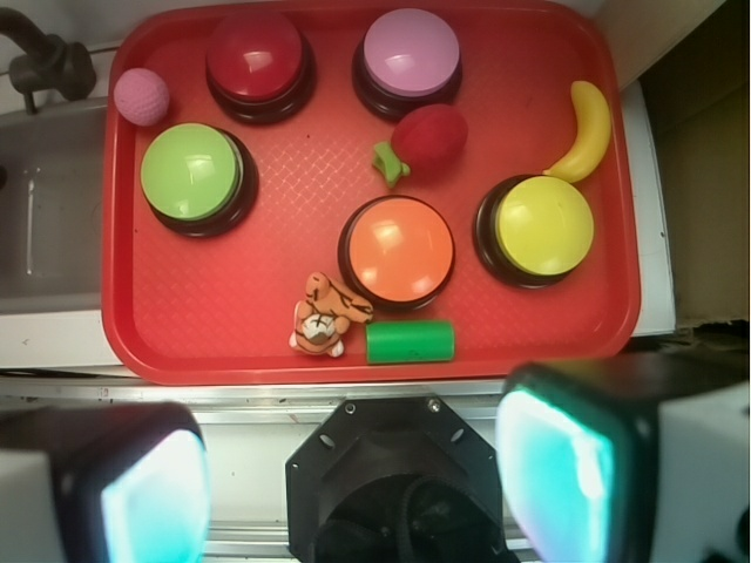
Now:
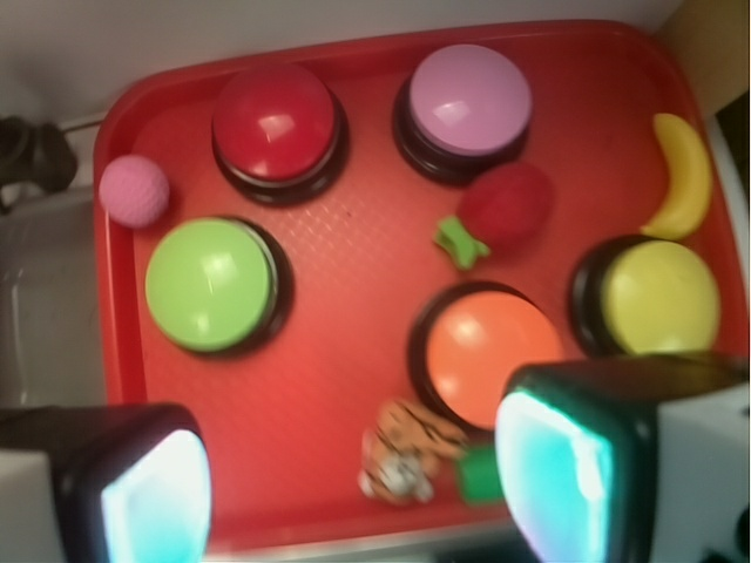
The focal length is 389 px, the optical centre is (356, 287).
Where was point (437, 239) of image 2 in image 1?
[374, 162]
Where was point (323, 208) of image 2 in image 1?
[288, 129]
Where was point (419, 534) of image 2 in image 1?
[332, 386]
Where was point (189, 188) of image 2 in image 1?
[184, 103]
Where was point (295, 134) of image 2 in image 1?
[271, 67]
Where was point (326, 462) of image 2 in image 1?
[268, 325]
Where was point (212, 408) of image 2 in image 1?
[184, 275]
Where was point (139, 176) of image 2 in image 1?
[147, 81]
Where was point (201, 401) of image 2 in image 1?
[175, 269]
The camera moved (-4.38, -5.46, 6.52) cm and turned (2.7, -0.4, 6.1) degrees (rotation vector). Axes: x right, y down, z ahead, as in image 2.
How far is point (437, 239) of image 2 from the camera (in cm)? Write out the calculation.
Same point in image 1: (374, 162)
Lens distortion: small
Corrected for the turn = (374, 162) rotated by (-2.7, 0.4, -6.1) degrees = (364, 181)
Disparity in x = 364 - 437 = -73 px
Pixels from centre = 364 - 356 = 8 px
Depth = (focal length · move right - pixels from centre · move ahead) / disparity = (389 · (-4.38) - 8 · 6.52) / (-73) = (-1703.82 - 52.16) / (-73) = -1755.98 / (-73) = 24.1 cm
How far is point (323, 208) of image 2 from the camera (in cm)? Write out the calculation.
Same point in image 1: (288, 129)
Lens distortion: small
Corrected for the turn = (288, 129) rotated by (-2.7, 0.4, -6.1) degrees = (277, 158)
Disparity in y = 158 - 208 = -50 px
Pixels from centre = 158 - 287 = -129 px
Depth = (focal length · move down - pixels from centre · move ahead) / disparity = (389 · (-5.46) - (-129) · 6.52) / (-50) = (-2123.94 - (-841.08)) / (-50) = -1282.86 / (-50) = 25.7 cm
